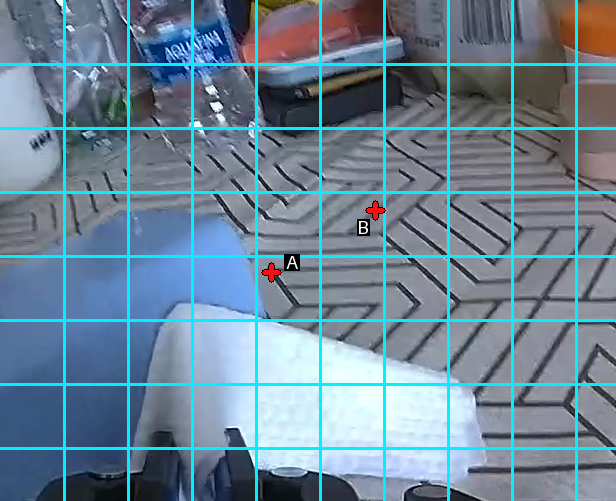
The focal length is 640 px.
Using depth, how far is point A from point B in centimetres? approximately 6.2 cm
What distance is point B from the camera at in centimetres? approximately 30.9 cm
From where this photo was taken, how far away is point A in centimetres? approximately 28.0 cm
